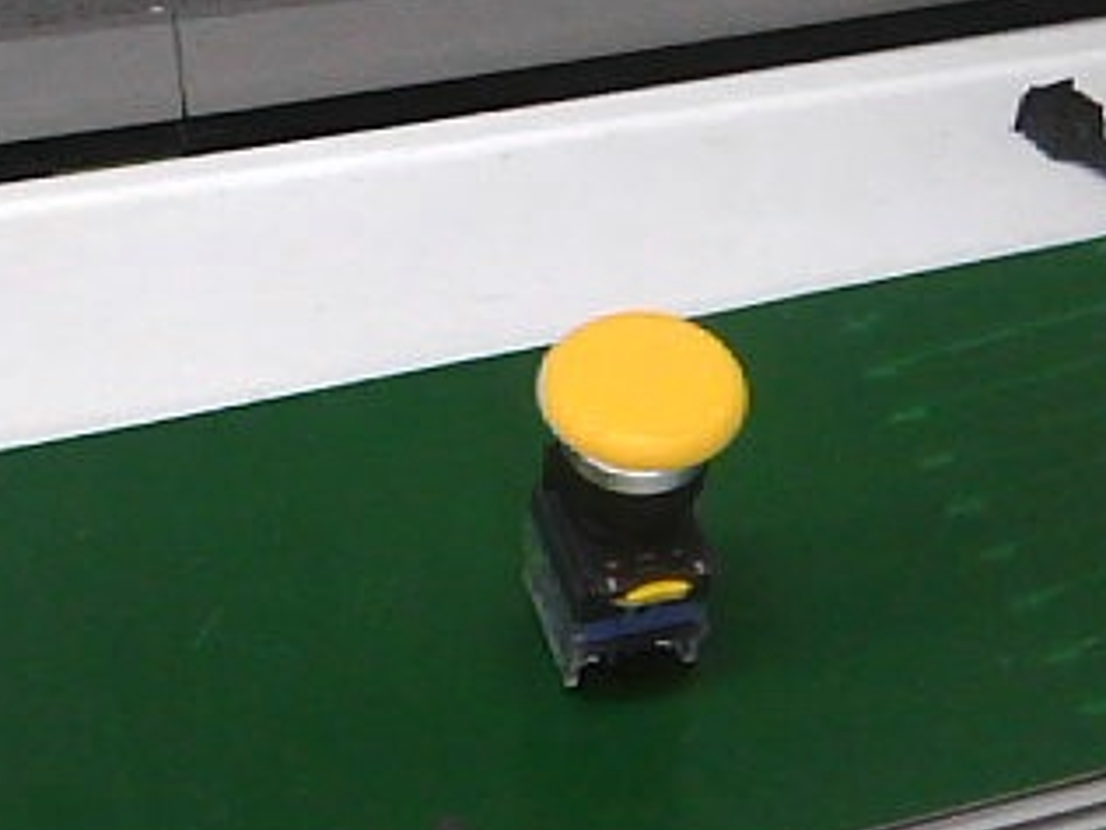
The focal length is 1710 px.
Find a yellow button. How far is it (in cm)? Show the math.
Position in the image: (642, 393)
Opposite edges: (540, 392), (747, 392)
Size in the image = 747 - 540 = 207 px
Physical size ≈ 3.7 cm
Distance = focal length × physical size / size in the image = 1710 × 3.7 / 207 = 30.6 cm
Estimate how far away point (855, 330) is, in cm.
42.4
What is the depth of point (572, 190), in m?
0.562
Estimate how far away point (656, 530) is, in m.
0.323
